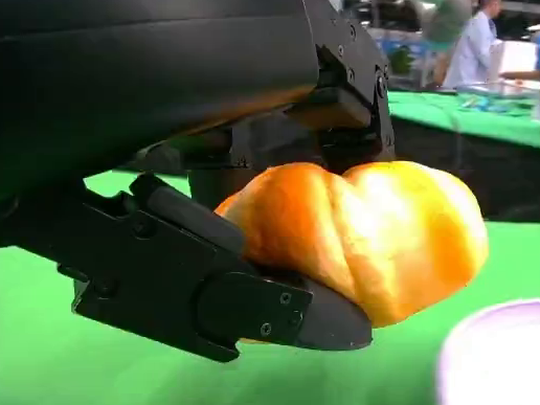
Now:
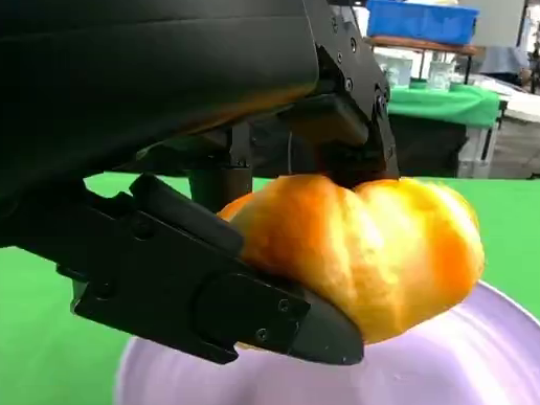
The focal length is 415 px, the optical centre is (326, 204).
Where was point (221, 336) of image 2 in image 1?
on the gripper
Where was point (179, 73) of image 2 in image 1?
on the gripper
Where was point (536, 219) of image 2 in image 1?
out of view
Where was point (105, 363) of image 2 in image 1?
[381, 399]
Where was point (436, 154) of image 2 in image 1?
out of view
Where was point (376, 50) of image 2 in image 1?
out of view
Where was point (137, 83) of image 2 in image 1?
on the gripper
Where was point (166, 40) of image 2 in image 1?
on the gripper
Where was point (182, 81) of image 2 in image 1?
on the gripper
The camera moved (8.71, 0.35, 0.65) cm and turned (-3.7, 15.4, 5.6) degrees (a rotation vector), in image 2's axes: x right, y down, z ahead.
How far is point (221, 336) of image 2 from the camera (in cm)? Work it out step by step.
Same point in image 1: it moves with the camera, so can't triangulate
Estimated depth ≈ 8.9 cm
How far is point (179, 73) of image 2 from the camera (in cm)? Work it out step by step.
Same point in image 1: it moves with the camera, so can't triangulate
Estimated depth ≈ 6.3 cm
